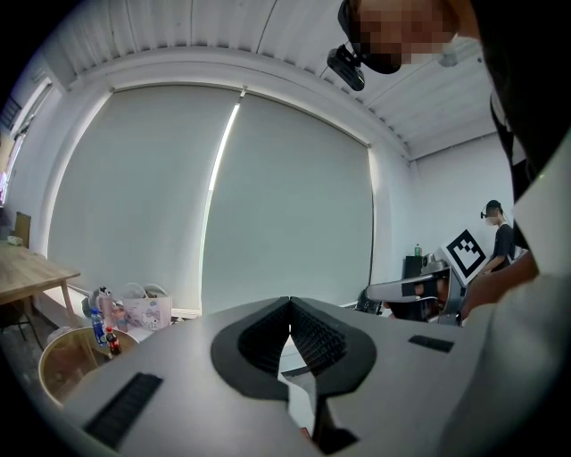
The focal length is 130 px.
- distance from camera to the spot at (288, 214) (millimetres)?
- About 1068 millimetres.
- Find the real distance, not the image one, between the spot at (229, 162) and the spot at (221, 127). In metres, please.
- ~0.381 metres
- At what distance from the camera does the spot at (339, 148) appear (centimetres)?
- 137.1 centimetres.
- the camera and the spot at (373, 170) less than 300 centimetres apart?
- yes
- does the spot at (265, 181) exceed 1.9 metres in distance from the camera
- no
